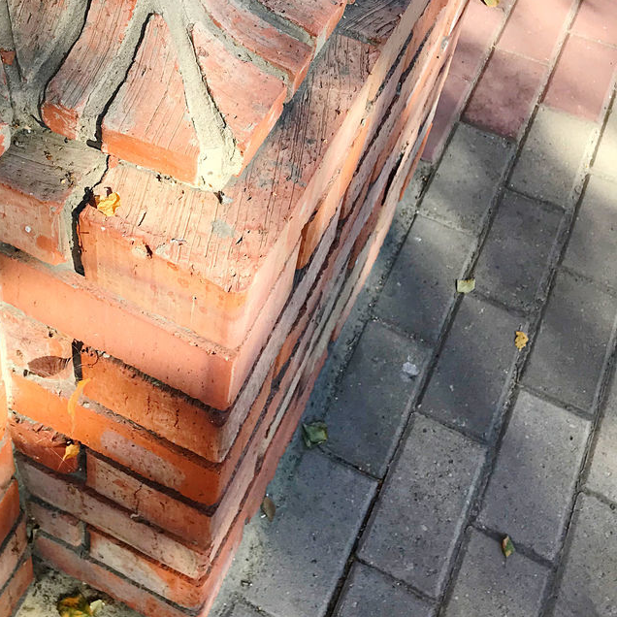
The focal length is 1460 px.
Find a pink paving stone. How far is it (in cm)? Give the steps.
Location: (506, 93)
Opposite edges: (484, 129), (529, 57)
Size in the image = sqrt((529 - 484)^2 + (129 - 57)^2) = 85 px
Actual size: about 11.7 cm
Depth = focal length * actual size / size in the image = 1460 * 11.7 / 85 = 201.0 cm
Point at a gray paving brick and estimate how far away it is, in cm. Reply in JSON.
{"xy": [308, 541], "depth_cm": 151.3}
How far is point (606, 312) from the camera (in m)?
1.733
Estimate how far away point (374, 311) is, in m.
1.724
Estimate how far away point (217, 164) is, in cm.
94.2
